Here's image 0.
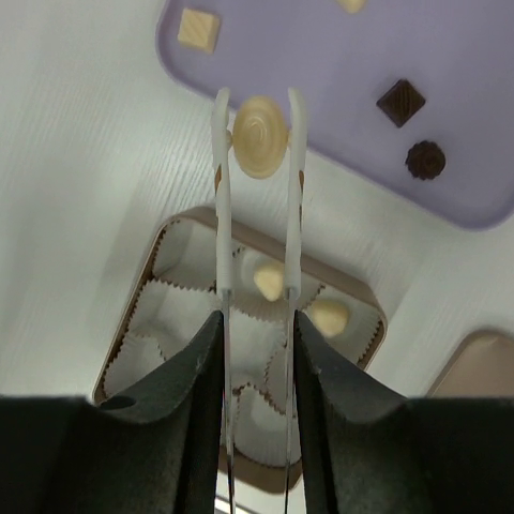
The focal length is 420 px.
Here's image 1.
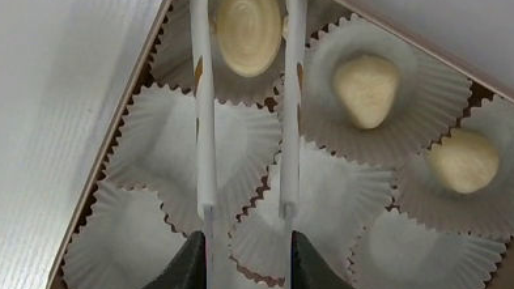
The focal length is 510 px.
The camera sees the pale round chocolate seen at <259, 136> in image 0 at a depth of 17 cm.
